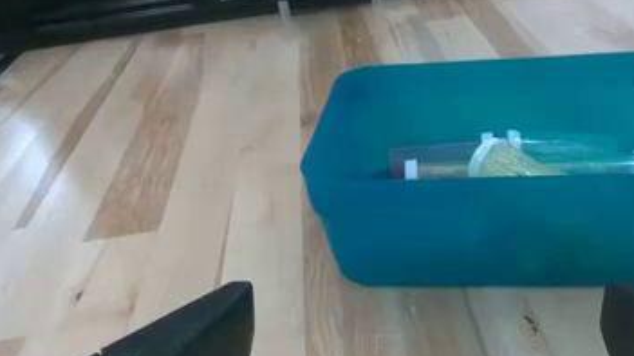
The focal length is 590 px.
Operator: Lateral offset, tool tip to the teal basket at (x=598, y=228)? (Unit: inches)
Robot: right: 3.4
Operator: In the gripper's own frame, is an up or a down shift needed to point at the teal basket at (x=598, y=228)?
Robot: down
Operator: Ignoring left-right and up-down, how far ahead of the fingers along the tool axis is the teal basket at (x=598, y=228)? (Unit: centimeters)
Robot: 13.4
